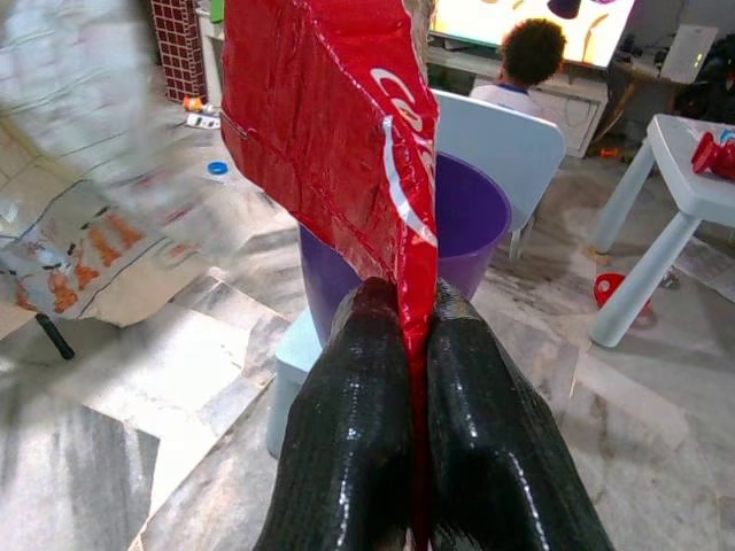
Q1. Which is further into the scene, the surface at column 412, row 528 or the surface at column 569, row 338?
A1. The surface at column 569, row 338.

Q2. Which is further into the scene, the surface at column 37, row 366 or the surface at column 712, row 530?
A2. The surface at column 37, row 366.

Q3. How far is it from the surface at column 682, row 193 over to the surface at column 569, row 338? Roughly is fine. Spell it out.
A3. Forty-four centimetres.

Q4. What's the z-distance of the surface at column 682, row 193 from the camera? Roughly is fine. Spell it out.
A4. Ninety-six centimetres.

